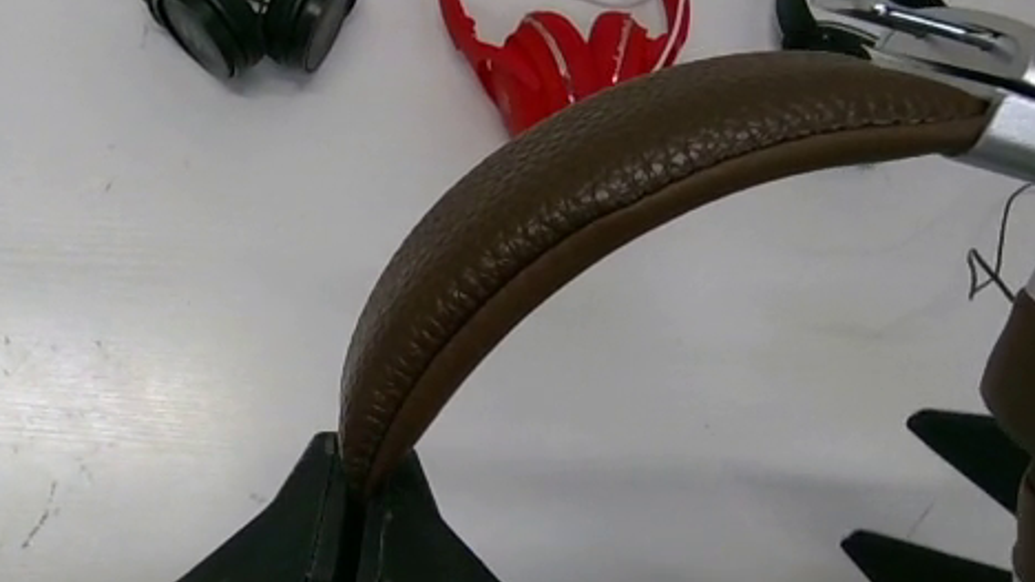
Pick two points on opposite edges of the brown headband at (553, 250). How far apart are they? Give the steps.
True size ≈ 7.6 cm
Endpoints: (345, 370), (875, 67)
Apparent size = sqrt((875 - 345)^2 + (370 - 67)^2) = 610 px
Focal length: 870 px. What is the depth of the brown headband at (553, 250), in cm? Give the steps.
Distance from the camera = focal length * true size / apparent size = 870 * 7.6 / 610 = 10.8 cm
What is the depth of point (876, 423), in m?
0.637
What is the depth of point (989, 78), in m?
0.103
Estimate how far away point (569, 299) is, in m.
0.593
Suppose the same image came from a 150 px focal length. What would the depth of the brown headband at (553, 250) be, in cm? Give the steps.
Distance from the camera = focal length * true size / apparent size = 150 * 7.6 / 610 = 1.9 cm
